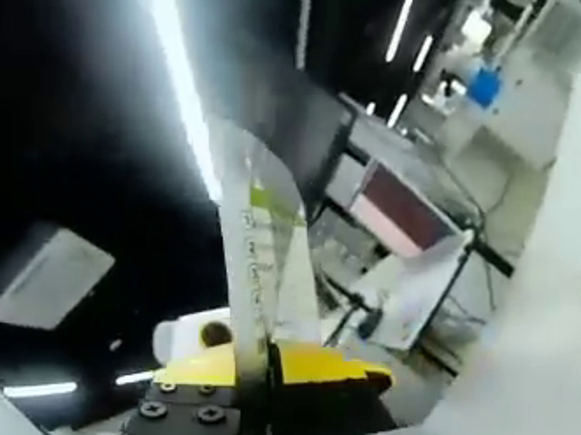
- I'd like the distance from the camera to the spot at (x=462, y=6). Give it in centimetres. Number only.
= 448.8
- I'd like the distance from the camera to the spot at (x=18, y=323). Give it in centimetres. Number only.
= 241.3
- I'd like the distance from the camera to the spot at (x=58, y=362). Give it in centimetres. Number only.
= 369.1
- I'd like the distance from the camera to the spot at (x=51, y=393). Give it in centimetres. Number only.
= 380.6
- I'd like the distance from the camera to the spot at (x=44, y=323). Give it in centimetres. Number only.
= 270.6
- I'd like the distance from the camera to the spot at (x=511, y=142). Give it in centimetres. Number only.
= 268.6
